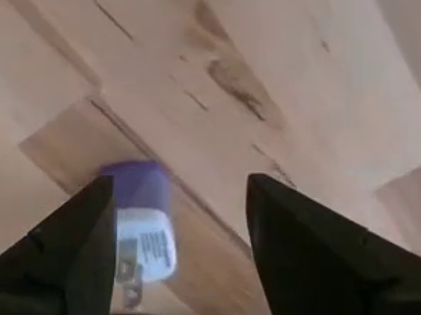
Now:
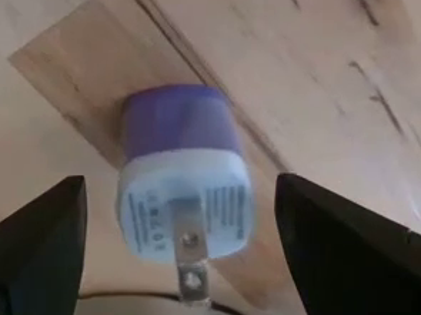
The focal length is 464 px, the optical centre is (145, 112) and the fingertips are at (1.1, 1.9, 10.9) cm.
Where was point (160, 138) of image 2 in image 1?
[119, 197]
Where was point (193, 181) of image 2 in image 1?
[135, 227]
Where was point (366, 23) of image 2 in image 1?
[255, 119]
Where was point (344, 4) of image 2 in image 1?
[238, 108]
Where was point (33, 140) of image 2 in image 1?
[33, 198]
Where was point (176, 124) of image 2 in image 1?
[130, 188]
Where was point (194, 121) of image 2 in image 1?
[141, 186]
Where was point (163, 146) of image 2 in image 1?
[117, 204]
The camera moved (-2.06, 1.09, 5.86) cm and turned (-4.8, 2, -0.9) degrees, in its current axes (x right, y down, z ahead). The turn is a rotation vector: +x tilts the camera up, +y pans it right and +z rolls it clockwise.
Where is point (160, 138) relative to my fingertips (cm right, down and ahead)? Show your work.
Same point in image 1: (119, 197)
Lens distortion: small
Without the rotation = (119, 197) rotated by (4.8, -2, 0.9) degrees = (102, 157)
Shift in x = 102 - 160 = -58 px
Pixels from centre = 102 - 145 = -43 px
Depth = (focal length * move right - pixels from centre * move ahead) / shift = (464 * (-2.06) - (-43) * 5.86) / (-58) = (-955.84 - (-251.98)) / (-58) = -703.86 / (-58) = 12.1 cm
Right of the camera = (x - centre x) * depth / focal length = (160 - 145) * 12.1 / 464 = 0.4 cm
Down from the camera = (y - centre y) * depth / focal length = (138 - 112) * 12.1 / 464 = 0.7 cm
From the fingertips = (right, down, depth) - fingertips = (0.4, 0.7, 12.1) - (1.1, 1.9, 10.9) = (-0.7, -1.2, 1.2) cm
Between the fingers? no
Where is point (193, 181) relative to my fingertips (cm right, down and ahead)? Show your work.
Same point in image 1: (135, 227)
Lens distortion: small
Without the rotation = (135, 227) rotated by (4.8, -2, 0.9) degrees = (118, 186)
Shift in x = 118 - 193 = -75 px
Pixels from centre = 118 - 145 = -27 px
Depth = (focal length * move right - pixels from centre * move ahead) / shift = (464 * (-2.06) - (-27) * 5.86) / (-75) = (-955.84 - (-158.22)) / (-75) = -797.62 / (-75) = 10.6 cm
Right of the camera = (x - centre x) * depth / focal length = (193 - 145) * 10.6 / 464 = 1.1 cm
Down from the camera = (y - centre y) * depth / focal length = (181 - 112) * 10.6 / 464 = 1.6 cm
From the fingertips = (right, down, depth) - fingertips = (1.1, 1.6, 10.6) - (1.1, 1.9, 10.9) = (0.0, -0.3, -0.3) cm
Between the fingers? yes
